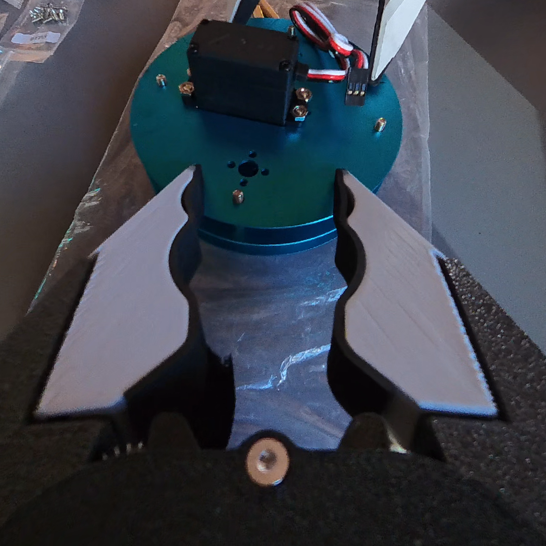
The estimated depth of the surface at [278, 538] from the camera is 5.1 centimetres.
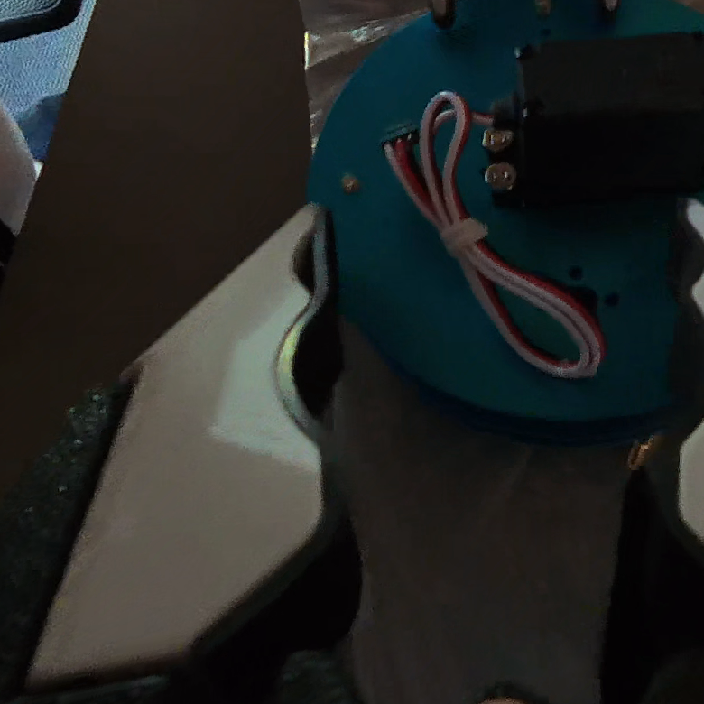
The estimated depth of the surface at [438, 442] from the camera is 19.3 centimetres.
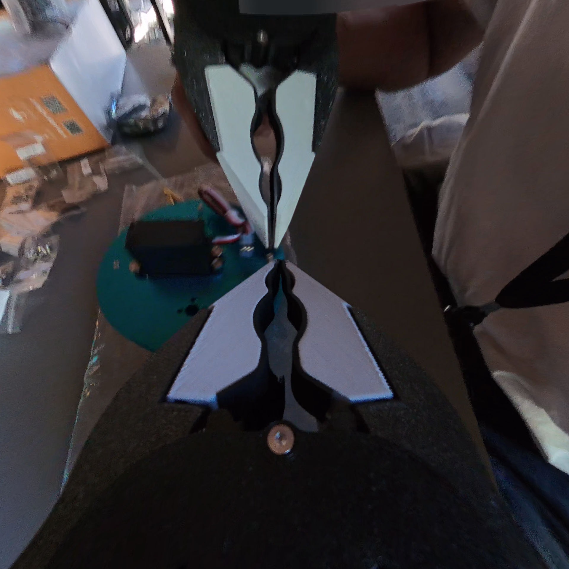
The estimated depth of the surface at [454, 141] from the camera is 36.6 centimetres.
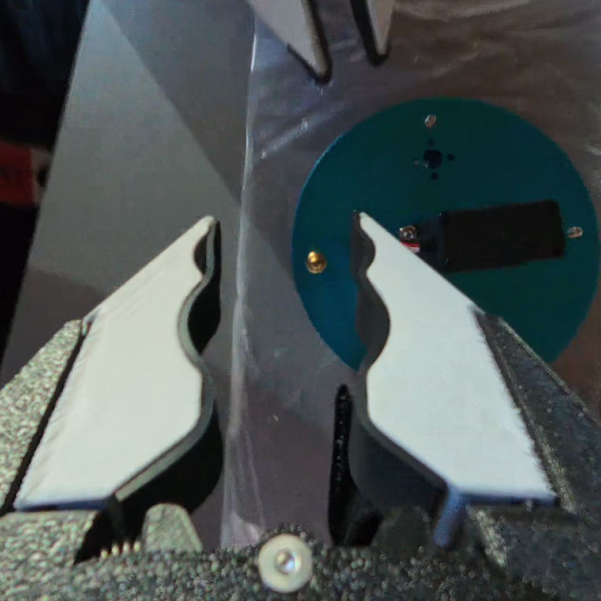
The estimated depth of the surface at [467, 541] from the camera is 6.5 centimetres.
